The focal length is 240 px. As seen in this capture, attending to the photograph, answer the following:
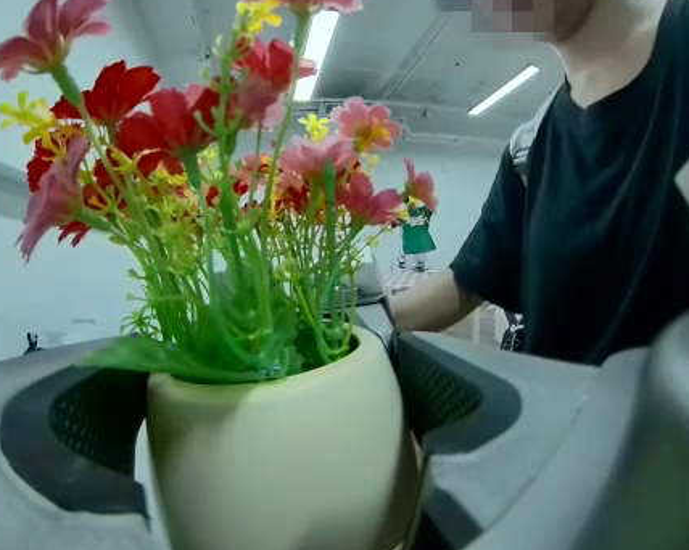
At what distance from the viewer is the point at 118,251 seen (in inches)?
44.91

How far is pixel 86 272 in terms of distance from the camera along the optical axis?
2.768 feet

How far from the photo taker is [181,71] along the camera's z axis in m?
1.557

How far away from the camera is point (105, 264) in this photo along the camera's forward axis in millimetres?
1011
